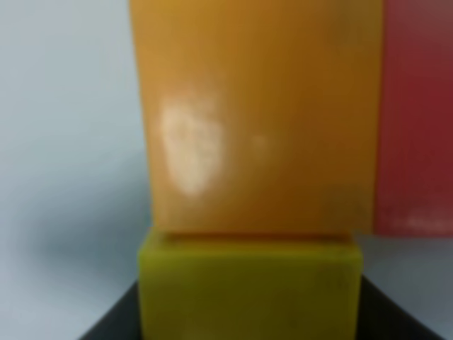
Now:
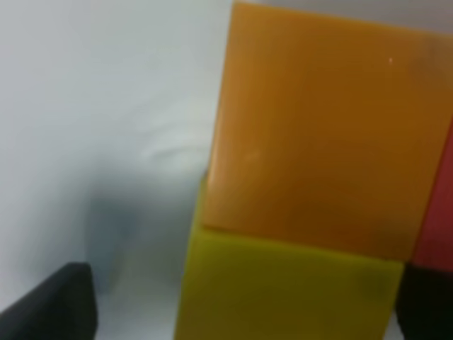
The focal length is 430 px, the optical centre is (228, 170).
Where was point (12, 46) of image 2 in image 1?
out of view
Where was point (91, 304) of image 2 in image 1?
on the gripper
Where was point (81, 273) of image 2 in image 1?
on the gripper
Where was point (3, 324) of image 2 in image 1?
on the gripper
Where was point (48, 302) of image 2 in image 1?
on the gripper
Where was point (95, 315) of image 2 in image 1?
on the gripper
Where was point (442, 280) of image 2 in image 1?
on the gripper
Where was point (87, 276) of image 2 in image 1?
on the gripper
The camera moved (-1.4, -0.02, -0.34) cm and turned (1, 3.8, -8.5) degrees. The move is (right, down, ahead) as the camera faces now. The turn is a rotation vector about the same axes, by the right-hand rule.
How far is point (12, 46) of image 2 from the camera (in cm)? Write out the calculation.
Same point in image 1: out of view, so can't triangulate
Depth ≈ 11.2 cm
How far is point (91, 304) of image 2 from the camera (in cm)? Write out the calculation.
Same point in image 1: it moves with the camera, so can't triangulate
Depth ≈ 11.7 cm
